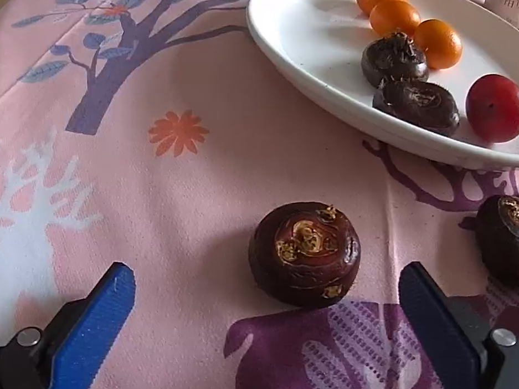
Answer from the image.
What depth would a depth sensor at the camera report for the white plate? 0.244 m
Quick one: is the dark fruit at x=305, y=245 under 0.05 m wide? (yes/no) Yes
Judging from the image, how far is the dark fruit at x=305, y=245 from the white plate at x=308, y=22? 0.192 m
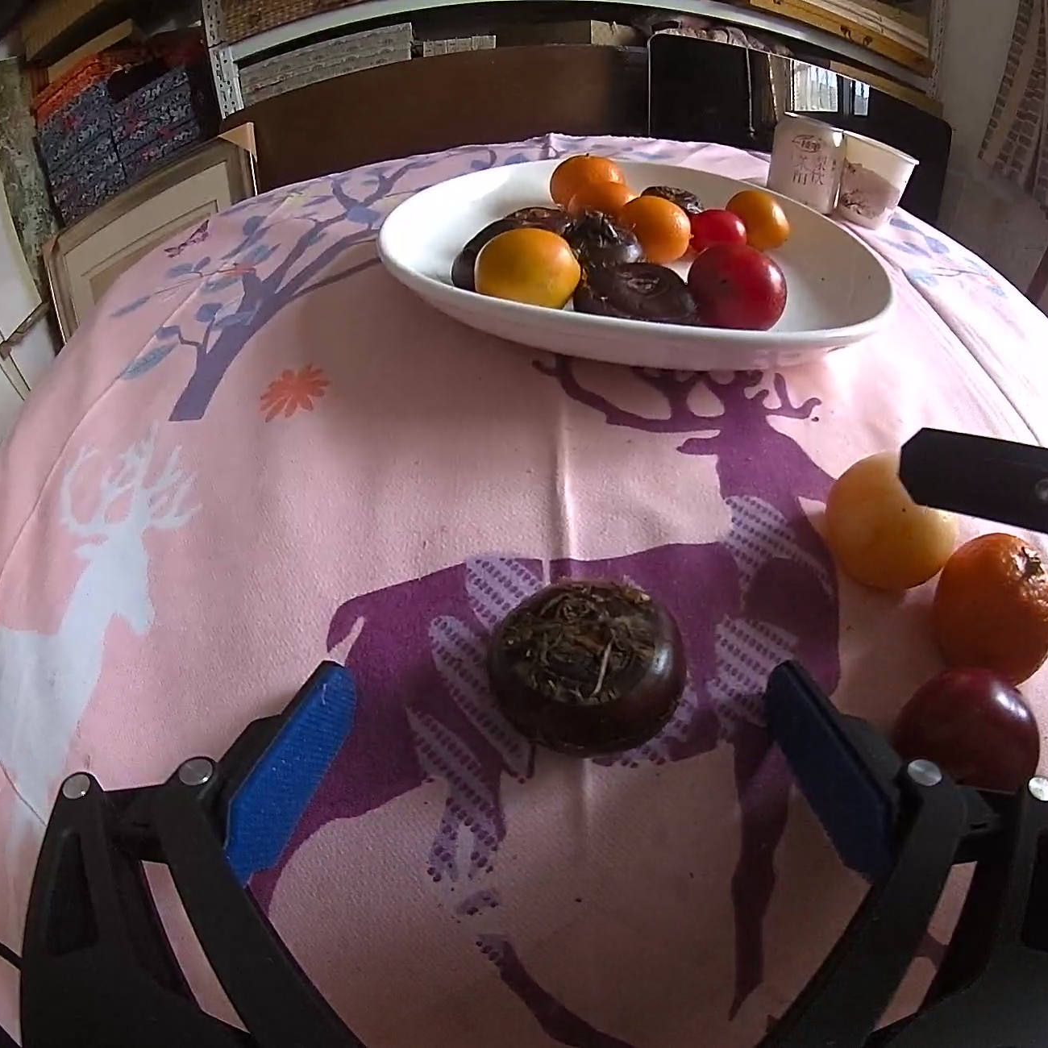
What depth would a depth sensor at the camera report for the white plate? 0.206 m
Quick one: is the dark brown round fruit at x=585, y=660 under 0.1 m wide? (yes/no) Yes
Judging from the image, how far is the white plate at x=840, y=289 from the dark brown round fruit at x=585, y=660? 0.236 m
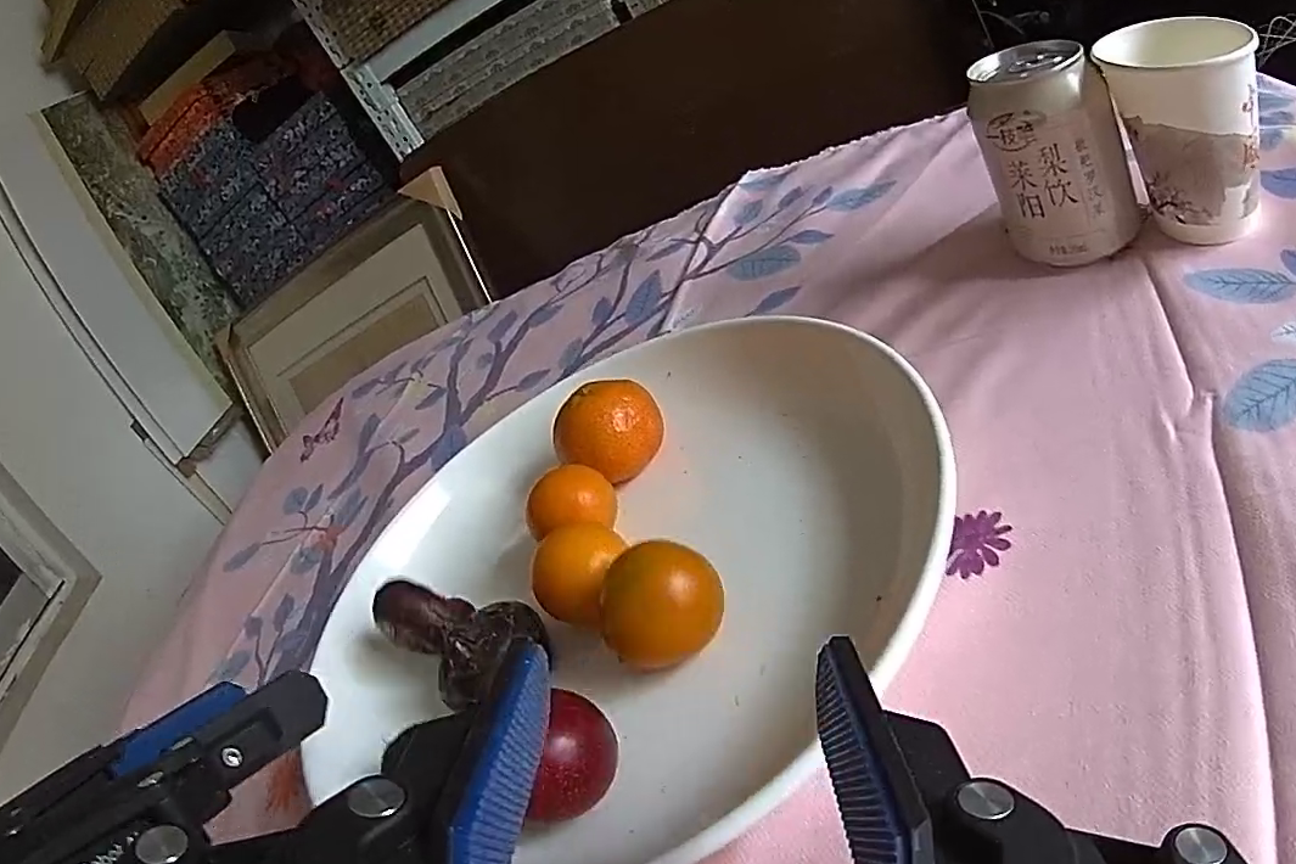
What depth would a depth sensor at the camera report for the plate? 0.270 m
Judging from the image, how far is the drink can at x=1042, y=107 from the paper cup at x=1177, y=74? 0.059 m
